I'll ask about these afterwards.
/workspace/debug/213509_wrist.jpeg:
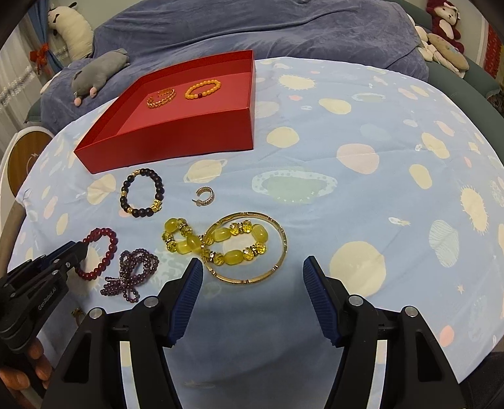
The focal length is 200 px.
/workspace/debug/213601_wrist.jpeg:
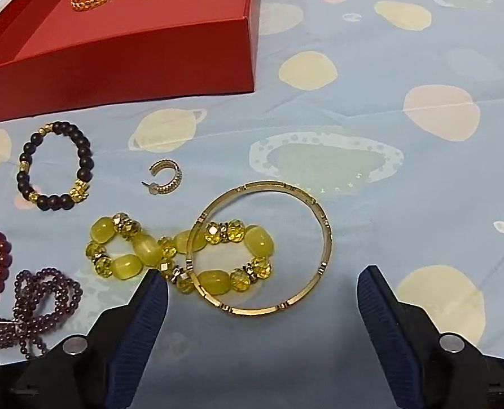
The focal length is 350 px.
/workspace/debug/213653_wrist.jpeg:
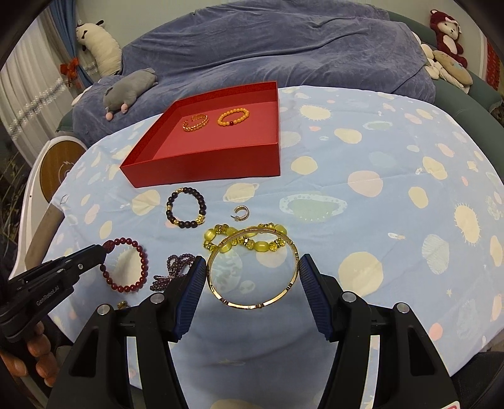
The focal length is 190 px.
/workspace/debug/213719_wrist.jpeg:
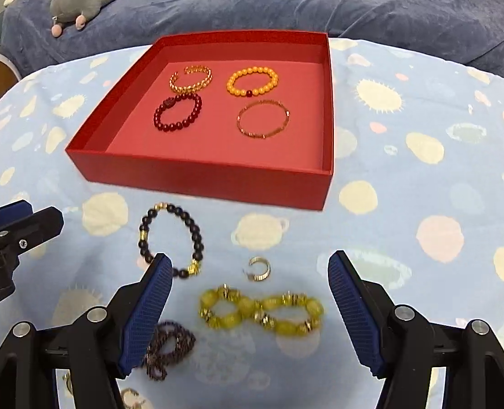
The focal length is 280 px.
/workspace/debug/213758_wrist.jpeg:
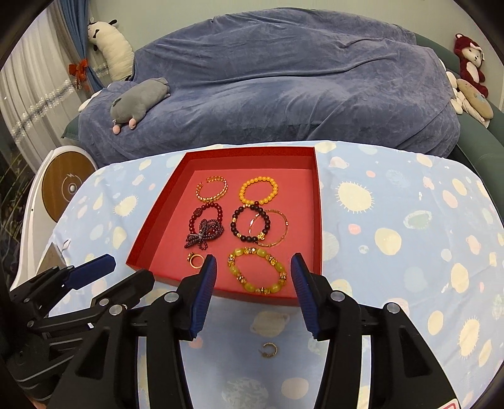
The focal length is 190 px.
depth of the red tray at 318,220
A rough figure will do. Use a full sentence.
From the lens, the red tray at 318,220 is about 226 millimeters away.

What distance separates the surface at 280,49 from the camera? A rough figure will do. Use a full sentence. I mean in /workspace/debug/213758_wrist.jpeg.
Looking through the camera, the surface at 280,49 is about 804 millimeters away.

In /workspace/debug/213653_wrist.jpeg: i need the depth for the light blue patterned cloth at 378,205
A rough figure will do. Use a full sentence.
The light blue patterned cloth at 378,205 sits 186 millimeters from the camera.

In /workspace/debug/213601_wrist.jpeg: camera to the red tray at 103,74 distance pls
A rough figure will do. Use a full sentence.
The camera sees the red tray at 103,74 at a depth of 175 millimeters.

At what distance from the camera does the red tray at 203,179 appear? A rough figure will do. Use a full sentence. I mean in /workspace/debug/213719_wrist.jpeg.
The camera is separated from the red tray at 203,179 by 212 millimeters.

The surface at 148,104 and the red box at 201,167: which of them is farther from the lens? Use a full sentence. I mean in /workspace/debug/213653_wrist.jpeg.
Of the surface at 148,104 and the red box at 201,167, the one farther from the camera is the surface at 148,104.

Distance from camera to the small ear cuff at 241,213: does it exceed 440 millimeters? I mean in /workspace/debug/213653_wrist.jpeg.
No

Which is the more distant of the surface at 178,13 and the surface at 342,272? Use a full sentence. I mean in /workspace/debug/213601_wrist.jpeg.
Between the surface at 178,13 and the surface at 342,272, the more distant from the lens is the surface at 178,13.

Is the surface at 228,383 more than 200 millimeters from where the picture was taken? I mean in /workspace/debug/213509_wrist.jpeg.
No

